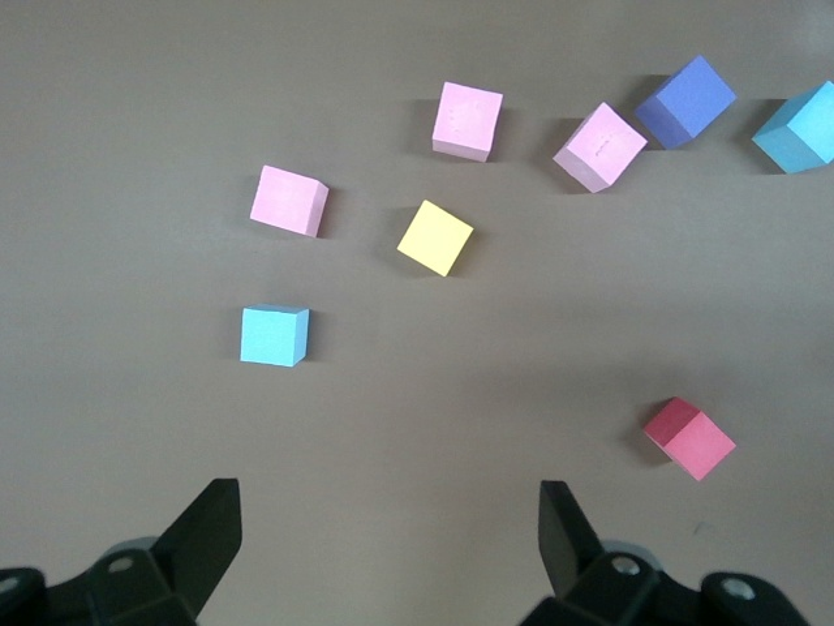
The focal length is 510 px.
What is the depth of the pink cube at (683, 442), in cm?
57.6
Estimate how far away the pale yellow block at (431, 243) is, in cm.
53.8
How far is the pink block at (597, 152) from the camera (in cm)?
52.4
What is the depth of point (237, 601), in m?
0.661
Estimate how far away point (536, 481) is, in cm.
63.6
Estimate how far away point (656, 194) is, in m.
0.593
